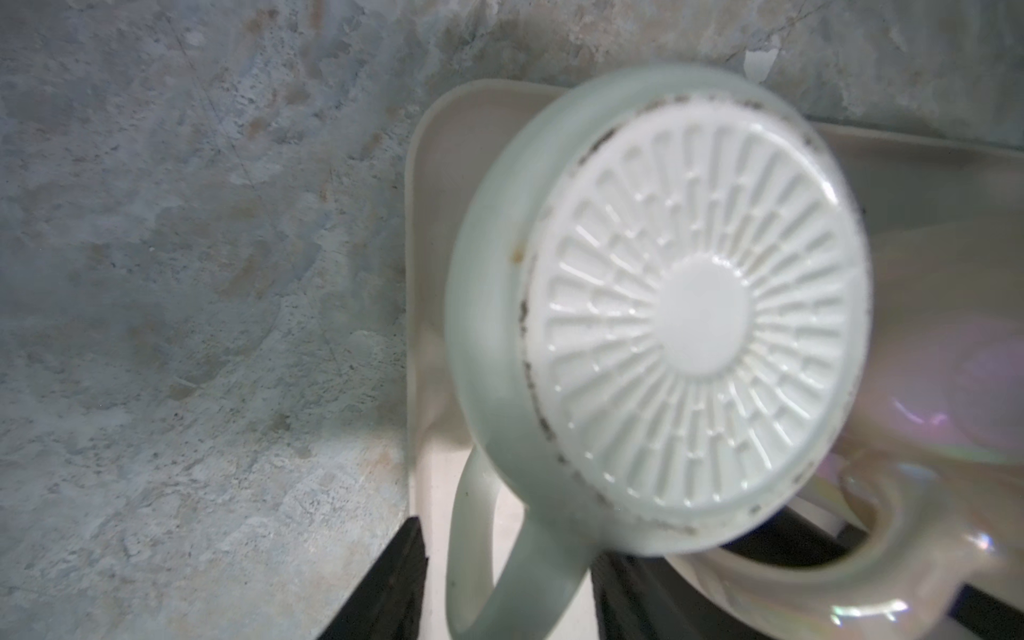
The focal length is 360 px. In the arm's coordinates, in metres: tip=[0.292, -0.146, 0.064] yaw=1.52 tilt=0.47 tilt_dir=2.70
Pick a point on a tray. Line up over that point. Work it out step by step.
Tray: at (442, 166)
Going straight down, the gripper lands at: (505, 530)
Gap right in the picture ≈ -0.016 m
Gap up in the picture ≈ 0.108 m
Picture right, in the arm's axes = (cos(yaw), sin(yaw)) = (cos(1.52), sin(1.52)) = (0.051, 0.999)
Picture up, in the arm's axes = (-sin(yaw), cos(yaw)) = (-0.999, 0.051)
Move = gap right × picture right + gap up × picture up = -0.016 × (0.051, 0.999) + 0.108 × (-0.999, 0.051) = (-0.109, -0.010) m
Goal = tip + move = (0.292, -0.146) + (-0.109, -0.010) = (0.183, -0.156) m
Distance to move = √((-0.109)² + (-0.010)²) = 0.109 m
Lined up to begin with (within 0.02 m)? 0.109 ≥ 0.02, so no
